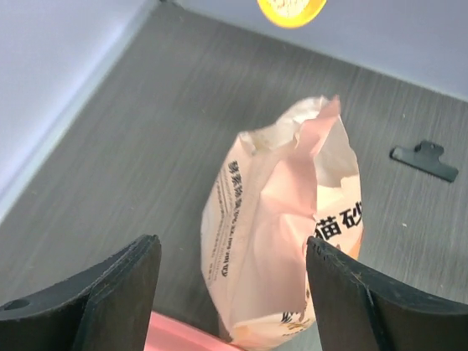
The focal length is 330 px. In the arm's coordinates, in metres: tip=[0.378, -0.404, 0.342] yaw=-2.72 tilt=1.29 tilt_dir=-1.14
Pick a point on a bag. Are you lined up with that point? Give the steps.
Bag: pixel (286, 188)
Spot straight below the gripper: (243, 310)
Offset right in the picture ≈ 0.035 m
Offset up in the picture ≈ 0.063 m
Picture right, in the arm's axes = (cos(yaw), sin(yaw)) = (cos(-2.72), sin(-2.72)) = (-0.912, -0.409)
Picture up, in the arm's axes = (-sin(yaw), cos(yaw)) = (0.409, -0.912)
Move = offset right · picture right + offset up · picture up = 0.035 · (-0.912, -0.409) + 0.063 · (0.409, -0.912) = (-0.006, -0.072) m
New position = tip + move = (0.378, -0.404) + (-0.006, -0.072) = (0.372, -0.476) m
Length of the move = √((-0.006)² + (-0.072)²) = 0.072 m
Lined up (within 0.02 m)? 0.072 ≥ 0.02, so no
